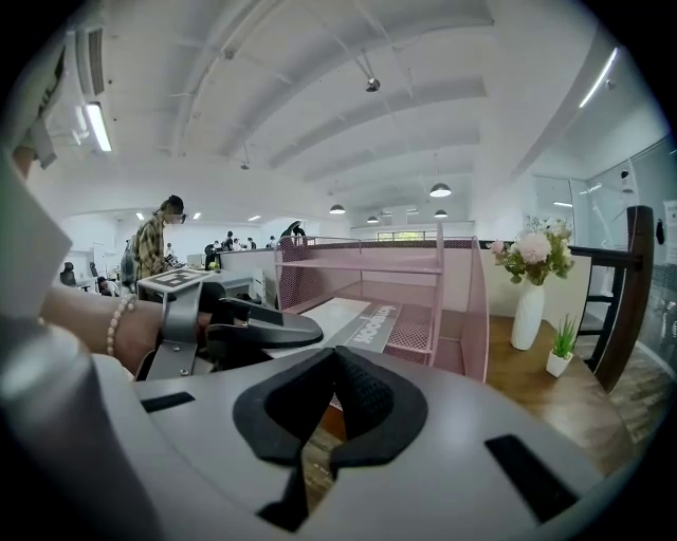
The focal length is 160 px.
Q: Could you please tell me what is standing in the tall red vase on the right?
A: The vase is actually white, and it holds a bouquet of flowers with green leaves.
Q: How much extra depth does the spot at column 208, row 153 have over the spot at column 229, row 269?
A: around 77.8 cm
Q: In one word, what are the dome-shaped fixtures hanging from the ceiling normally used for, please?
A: Lighting
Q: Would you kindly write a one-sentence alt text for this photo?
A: A wide-angle view from a gripper shows a pink mesh desk organizer and some potted decorations in a bright, open office with people in the background.
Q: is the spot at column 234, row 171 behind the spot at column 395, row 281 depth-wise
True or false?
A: true
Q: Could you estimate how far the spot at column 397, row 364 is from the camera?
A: around 7.7 cm
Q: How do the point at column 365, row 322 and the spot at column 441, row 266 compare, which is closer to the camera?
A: the spot at column 441, row 266
